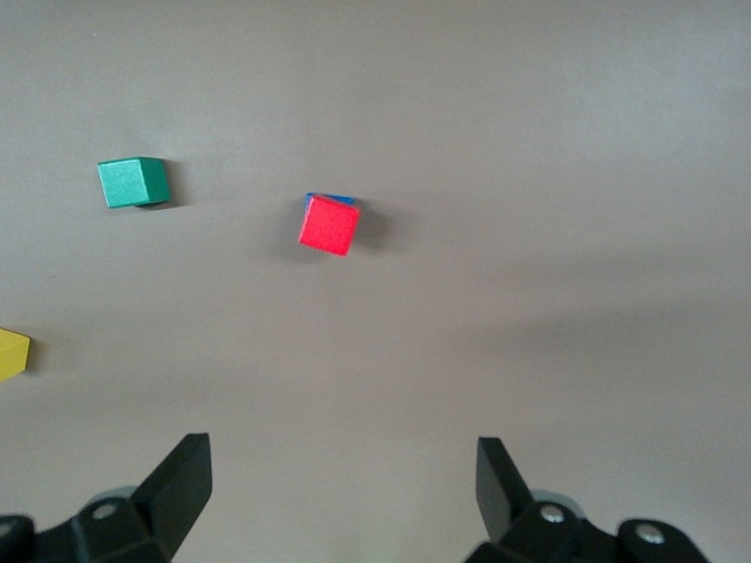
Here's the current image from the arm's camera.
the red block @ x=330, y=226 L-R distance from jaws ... 33 mm to the left
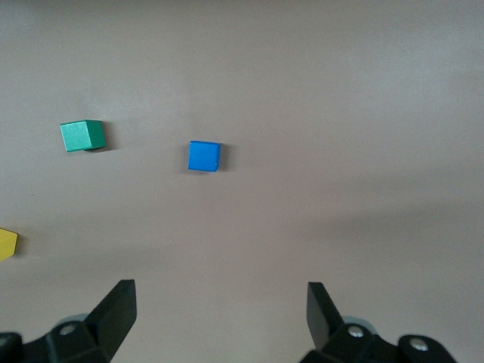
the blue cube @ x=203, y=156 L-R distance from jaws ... 56 mm to the left
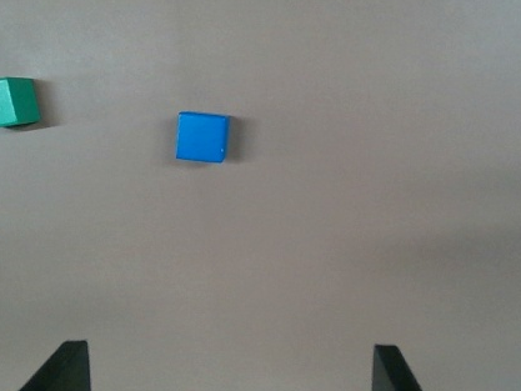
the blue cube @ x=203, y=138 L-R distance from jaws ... 54 mm to the left
